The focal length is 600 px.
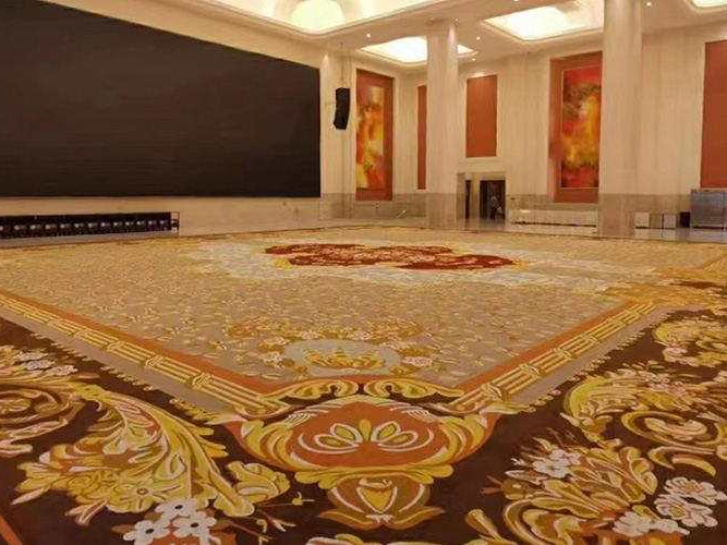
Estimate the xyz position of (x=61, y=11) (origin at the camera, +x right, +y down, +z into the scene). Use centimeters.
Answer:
(-673, -582, 1343)

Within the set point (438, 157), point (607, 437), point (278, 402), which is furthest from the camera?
point (438, 157)

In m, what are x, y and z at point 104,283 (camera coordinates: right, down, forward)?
(-2.49, 0.11, 5.79)

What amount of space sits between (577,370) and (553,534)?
59.8 inches

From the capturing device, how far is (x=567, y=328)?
3.80 metres

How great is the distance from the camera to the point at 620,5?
13547 mm

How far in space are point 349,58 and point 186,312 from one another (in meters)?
18.0

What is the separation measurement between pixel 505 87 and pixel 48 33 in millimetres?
14158

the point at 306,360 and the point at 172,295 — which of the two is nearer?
the point at 306,360

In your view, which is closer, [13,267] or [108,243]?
[13,267]

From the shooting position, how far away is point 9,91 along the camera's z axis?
41.4ft

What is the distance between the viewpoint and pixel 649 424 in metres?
2.19

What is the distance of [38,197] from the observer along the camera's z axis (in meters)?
13.2

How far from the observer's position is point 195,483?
5.77 ft

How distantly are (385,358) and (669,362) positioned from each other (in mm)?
1423

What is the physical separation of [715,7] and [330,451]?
17.8 metres

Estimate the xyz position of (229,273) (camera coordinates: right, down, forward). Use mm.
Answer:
(-1463, 6, 6582)

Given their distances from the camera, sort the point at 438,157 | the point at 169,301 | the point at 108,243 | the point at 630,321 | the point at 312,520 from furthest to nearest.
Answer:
the point at 438,157
the point at 108,243
the point at 169,301
the point at 630,321
the point at 312,520

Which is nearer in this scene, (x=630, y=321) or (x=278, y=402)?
(x=278, y=402)

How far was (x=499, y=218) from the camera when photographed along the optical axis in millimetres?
21826

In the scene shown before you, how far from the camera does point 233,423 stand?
7.30ft

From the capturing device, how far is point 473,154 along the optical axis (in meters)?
22.2

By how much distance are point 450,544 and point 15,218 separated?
1353 centimetres
